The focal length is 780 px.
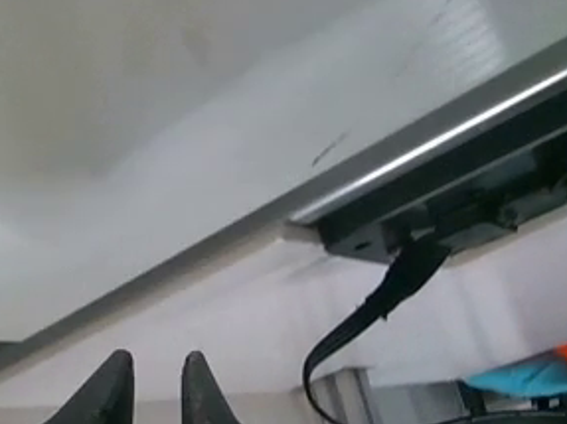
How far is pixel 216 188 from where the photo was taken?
0.718ft

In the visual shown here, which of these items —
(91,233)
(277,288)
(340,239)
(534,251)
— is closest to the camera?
(91,233)

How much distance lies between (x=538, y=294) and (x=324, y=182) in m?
0.279

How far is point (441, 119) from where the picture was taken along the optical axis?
22.1 cm

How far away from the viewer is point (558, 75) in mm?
212

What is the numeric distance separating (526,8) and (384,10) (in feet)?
0.119

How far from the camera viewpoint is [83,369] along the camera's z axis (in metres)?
0.333

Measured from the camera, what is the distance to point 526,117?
8.86 inches

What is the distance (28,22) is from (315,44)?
0.060 m

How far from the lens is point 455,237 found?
265 millimetres

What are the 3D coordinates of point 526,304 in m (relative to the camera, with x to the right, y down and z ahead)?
(0.147, 0.058, 0.492)

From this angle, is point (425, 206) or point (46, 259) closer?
point (46, 259)

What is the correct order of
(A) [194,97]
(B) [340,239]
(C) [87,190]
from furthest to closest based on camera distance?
1. (B) [340,239]
2. (C) [87,190]
3. (A) [194,97]

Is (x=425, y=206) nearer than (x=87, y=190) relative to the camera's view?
No

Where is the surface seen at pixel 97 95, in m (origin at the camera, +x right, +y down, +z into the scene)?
(-0.038, -0.024, 0.156)

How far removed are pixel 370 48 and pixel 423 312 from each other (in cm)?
27.6

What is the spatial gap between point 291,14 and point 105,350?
0.658 feet

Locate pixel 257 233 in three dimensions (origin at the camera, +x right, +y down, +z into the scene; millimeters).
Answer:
(-9, 7, 248)

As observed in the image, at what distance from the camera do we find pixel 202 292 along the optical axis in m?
0.278

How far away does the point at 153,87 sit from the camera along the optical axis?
160 mm

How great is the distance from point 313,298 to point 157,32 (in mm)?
199

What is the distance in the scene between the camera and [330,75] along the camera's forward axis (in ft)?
0.586

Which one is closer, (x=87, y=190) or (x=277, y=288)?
(x=87, y=190)
